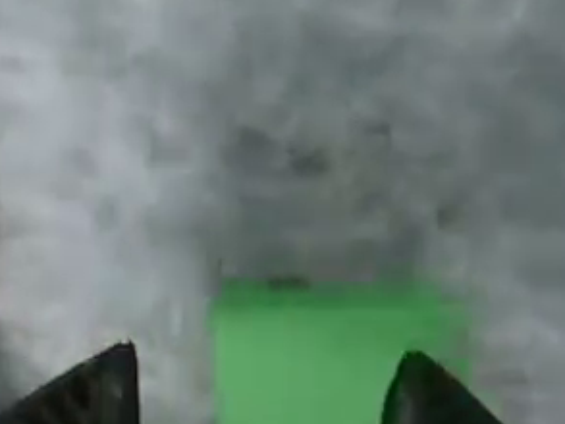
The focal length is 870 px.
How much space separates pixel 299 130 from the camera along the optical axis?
0.123 m

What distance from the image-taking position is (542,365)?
14.1 centimetres

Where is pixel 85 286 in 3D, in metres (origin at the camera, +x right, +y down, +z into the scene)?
(-0.030, 0.011, 0.132)

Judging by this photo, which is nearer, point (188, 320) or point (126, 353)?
point (126, 353)

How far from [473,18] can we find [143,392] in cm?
7.6

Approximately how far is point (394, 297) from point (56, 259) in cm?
5.1

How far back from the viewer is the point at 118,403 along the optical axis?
110 mm

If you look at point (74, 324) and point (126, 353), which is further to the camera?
point (74, 324)

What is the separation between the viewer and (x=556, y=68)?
4.77 inches

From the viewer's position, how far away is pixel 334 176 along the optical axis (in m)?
0.126

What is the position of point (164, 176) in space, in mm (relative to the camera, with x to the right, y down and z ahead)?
(-17, -5, 125)

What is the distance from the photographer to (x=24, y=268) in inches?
5.14

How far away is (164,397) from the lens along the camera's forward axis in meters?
0.142

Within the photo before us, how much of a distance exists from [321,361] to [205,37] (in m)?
0.049

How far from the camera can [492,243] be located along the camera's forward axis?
0.433 feet

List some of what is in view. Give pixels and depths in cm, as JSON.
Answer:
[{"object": "green square", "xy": [330, 380], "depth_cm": 13.0}]
